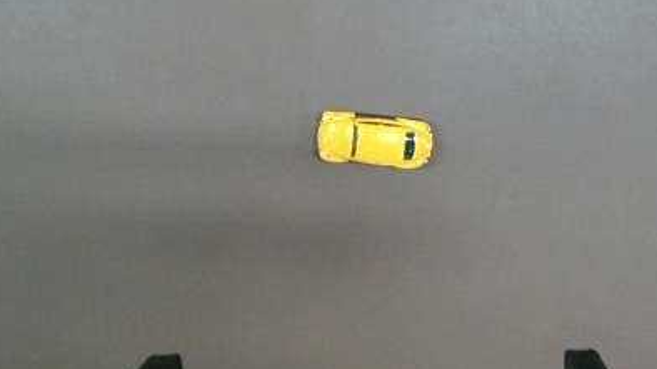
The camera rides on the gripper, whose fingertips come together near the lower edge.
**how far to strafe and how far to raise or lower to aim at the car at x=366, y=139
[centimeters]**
Left 3.2 centimetres, then up 0.1 centimetres.

